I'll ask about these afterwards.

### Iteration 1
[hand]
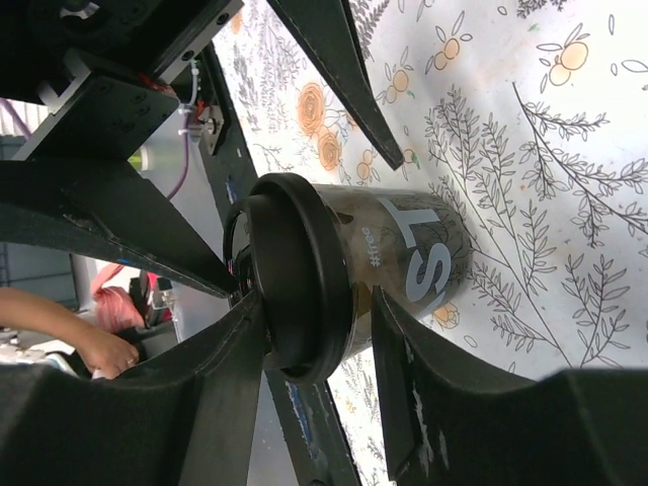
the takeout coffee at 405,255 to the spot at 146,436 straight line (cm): 12.7
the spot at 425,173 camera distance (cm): 22.1

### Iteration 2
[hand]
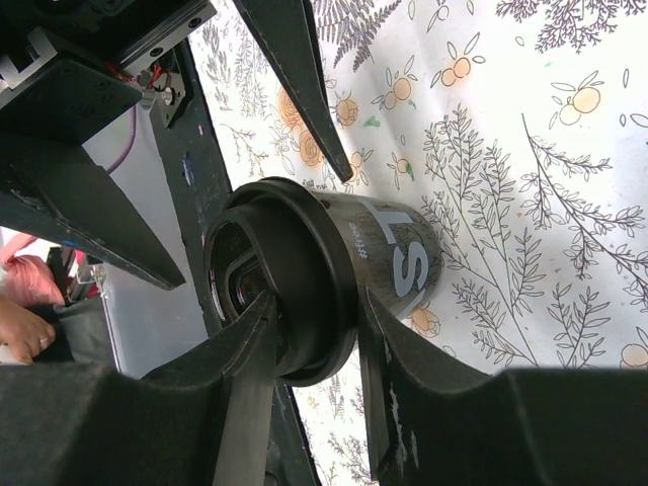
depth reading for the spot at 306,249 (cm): 14.3
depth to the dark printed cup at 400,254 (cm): 17.8
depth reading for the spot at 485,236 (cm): 19.9
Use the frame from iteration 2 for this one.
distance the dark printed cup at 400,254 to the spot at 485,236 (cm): 5.2
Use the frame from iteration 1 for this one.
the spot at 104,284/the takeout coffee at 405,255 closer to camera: takeout coffee at 405,255

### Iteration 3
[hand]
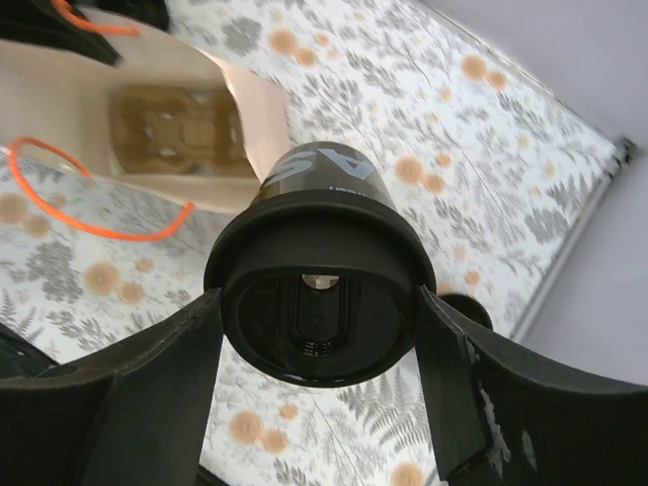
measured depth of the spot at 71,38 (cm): 26.6
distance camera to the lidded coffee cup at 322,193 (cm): 13.6
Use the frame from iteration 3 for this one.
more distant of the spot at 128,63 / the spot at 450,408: spot at 128,63
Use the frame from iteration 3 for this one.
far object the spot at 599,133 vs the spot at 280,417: spot at 599,133
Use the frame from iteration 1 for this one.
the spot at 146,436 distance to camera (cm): 5.5
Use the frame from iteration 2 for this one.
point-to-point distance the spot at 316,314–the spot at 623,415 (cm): 11.4
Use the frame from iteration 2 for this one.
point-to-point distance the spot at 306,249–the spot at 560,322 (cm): 12.2
